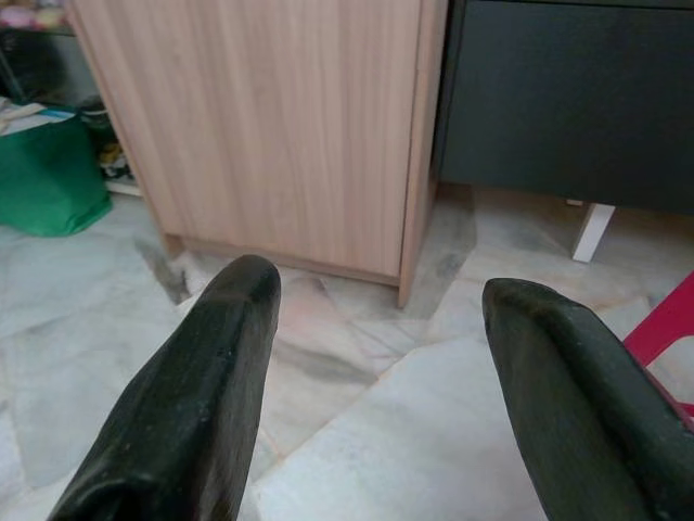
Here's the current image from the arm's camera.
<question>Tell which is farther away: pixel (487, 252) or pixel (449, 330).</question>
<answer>pixel (487, 252)</answer>
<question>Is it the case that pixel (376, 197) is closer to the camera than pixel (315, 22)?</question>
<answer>no</answer>
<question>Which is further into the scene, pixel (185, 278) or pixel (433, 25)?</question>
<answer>pixel (185, 278)</answer>
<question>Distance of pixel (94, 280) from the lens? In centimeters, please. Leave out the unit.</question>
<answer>97.6</answer>
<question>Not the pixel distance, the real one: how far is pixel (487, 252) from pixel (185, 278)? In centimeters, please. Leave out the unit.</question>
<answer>69.0</answer>
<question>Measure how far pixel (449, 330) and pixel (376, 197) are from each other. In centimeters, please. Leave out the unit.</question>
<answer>31.0</answer>
